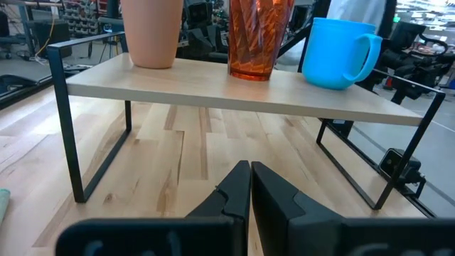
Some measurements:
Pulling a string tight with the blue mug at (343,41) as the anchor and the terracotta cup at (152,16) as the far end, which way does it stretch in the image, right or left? left
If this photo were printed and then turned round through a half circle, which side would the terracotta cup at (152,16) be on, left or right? right
